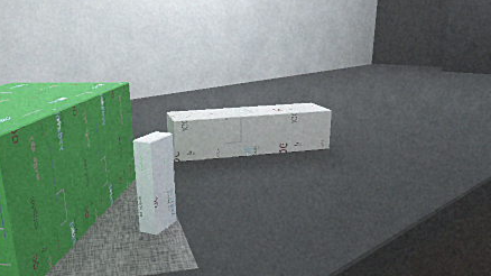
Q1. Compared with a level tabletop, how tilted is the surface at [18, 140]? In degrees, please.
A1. 90 deg

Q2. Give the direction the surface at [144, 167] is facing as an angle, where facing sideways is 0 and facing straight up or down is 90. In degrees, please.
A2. 0 deg

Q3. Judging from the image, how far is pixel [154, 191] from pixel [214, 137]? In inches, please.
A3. 8.6 inches

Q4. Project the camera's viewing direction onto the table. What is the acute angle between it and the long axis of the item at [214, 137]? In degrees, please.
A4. 73 deg

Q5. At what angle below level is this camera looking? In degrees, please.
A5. 14 deg

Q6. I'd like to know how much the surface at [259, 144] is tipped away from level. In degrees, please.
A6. 90 deg

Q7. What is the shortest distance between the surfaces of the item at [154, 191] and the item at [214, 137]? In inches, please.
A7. 6.6 inches

